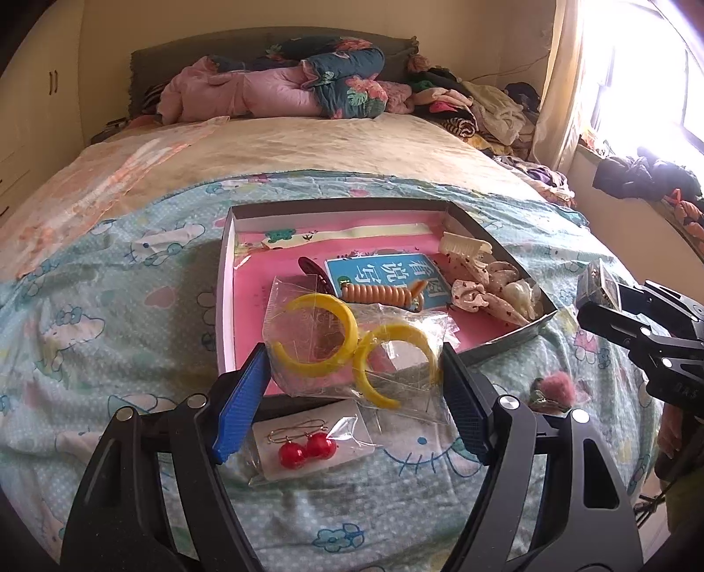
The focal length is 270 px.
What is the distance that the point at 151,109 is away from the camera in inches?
43.79

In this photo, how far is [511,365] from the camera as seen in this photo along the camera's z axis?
0.20 m

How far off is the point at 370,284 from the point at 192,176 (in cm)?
41.5

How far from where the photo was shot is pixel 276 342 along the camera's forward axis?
10.6cm

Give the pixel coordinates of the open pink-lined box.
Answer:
[229, 308]

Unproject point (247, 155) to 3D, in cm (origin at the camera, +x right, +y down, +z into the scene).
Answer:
(-23.2, -27.7, 52.7)

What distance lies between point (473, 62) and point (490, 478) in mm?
2747

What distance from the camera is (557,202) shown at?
110.8 cm

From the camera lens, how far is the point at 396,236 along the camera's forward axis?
33.8 cm

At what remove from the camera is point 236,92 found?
2.908 feet

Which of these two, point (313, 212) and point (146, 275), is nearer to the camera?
point (146, 275)

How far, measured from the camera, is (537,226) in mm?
438

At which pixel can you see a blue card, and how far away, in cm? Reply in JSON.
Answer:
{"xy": [387, 274], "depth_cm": 27.8}

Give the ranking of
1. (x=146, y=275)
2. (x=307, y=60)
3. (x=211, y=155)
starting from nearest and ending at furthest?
(x=146, y=275), (x=211, y=155), (x=307, y=60)

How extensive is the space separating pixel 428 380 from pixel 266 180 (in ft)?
1.37

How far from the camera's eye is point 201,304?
22.1 centimetres

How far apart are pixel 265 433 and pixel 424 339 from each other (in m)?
0.12

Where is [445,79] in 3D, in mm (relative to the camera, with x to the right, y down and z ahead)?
(641, -1358, 1385)

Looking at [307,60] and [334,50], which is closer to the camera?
[307,60]
